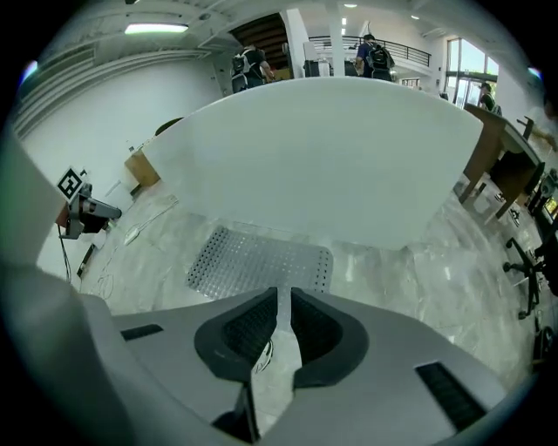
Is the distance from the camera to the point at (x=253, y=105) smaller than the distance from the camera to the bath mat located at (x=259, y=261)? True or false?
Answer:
True.
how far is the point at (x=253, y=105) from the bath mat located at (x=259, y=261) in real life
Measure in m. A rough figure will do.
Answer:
0.57 m.
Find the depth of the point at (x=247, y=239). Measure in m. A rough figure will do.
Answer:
0.67 m.
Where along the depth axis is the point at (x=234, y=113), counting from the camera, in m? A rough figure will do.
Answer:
0.30 m.
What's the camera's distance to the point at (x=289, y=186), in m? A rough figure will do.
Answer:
0.45 m.
